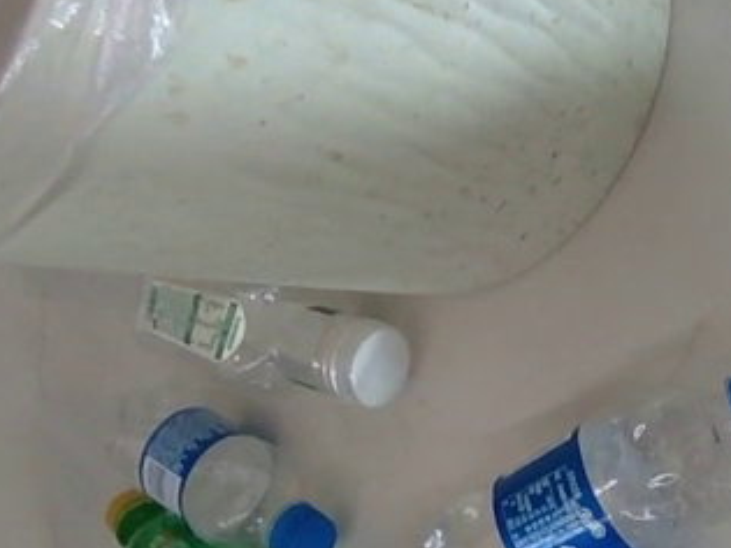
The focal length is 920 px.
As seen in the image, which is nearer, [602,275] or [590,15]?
[590,15]

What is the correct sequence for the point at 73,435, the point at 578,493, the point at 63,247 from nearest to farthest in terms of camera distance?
the point at 63,247, the point at 578,493, the point at 73,435

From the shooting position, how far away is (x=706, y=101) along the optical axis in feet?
1.145

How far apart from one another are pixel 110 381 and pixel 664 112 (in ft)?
1.394

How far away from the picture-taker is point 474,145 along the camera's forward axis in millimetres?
305

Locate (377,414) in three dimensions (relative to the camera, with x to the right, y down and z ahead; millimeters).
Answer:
(6, 70, 453)

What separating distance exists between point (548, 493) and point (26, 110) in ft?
0.664

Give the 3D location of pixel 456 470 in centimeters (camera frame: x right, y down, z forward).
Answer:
(4.2, 9.0, 41.3)

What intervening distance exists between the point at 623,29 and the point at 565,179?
58mm

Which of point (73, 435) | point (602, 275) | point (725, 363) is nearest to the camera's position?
point (725, 363)

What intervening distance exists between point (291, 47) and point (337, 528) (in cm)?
29.0

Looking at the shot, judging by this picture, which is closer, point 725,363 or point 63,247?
point 63,247

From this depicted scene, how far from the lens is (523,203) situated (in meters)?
0.345

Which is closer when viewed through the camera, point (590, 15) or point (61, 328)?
point (590, 15)

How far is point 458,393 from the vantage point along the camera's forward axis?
1.371 ft

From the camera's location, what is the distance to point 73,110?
0.215 m

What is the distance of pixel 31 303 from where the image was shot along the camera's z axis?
0.736 meters

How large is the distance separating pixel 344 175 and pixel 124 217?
0.216 feet

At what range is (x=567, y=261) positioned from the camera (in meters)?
0.384

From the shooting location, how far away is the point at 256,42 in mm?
233

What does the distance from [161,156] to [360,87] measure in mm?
58

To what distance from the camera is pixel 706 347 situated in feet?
1.095

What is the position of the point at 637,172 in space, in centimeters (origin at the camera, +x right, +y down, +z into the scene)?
(11.0, -4.1, 36.6)
